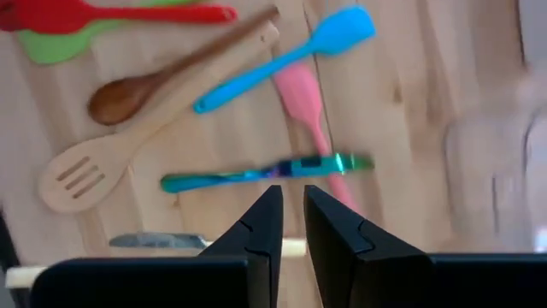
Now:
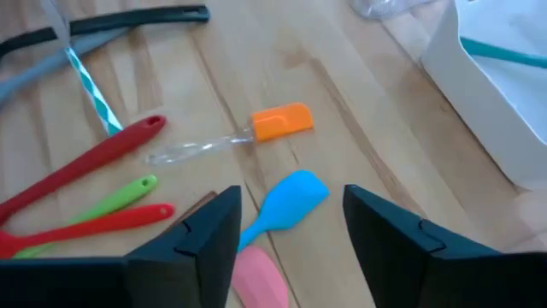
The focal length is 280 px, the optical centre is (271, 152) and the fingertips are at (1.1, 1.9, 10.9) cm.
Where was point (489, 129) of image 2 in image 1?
out of view
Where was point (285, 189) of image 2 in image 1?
[338, 23]
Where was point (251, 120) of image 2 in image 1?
out of view
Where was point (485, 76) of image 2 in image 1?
out of view
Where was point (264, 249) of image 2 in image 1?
[309, 66]
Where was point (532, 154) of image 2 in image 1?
out of view
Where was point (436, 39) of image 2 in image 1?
out of view
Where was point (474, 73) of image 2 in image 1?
out of view
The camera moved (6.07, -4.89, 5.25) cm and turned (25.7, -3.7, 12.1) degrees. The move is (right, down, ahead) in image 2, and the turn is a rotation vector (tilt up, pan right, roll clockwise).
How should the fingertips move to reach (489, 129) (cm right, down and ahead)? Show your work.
In image 1: out of view, so can't triangulate
Estimated depth ≈ 25.8 cm
Right of the camera ≈ 20.3 cm
Down from the camera ≈ -2.1 cm
From the fingertips = (right, down, depth) - fingertips = (20.3, -2.1, 25.8) - (1.1, 1.9, 10.9) = (19.2, -4.0, 14.9) cm
Between the fingers? no
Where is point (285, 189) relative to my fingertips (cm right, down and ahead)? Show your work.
In image 1: (338, 23)
Lens distortion: small
Without the rotation = (338, 23) rotated by (-25.7, 3.7, -12.1) degrees = (336, 143)
Disparity in x = 336 - 285 = 51 px
Pixels from centre = 336 - 271 = 65 px
Depth = (focal length * move right - pixels from centre * move ahead) / disparity = (280 * 6.07 - 65 * 5.25) / 51 = (1699.6 - 341.25) / 51 = 1358.35 / 51 = 26.6 cm
Right of the camera = (x - centre x) * depth / focal length = (285 - 271) * 26.6 / 280 = 1.3 cm
Down from the camera = (y - centre y) * depth / focal length = (189 - 152) * 26.6 / 280 = 3.5 cm
From the fingertips = (right, down, depth) - fingertips = (1.3, 3.5, 26.6) - (1.1, 1.9, 10.9) = (0.2, 1.6, 15.7) cm
Between the fingers? no
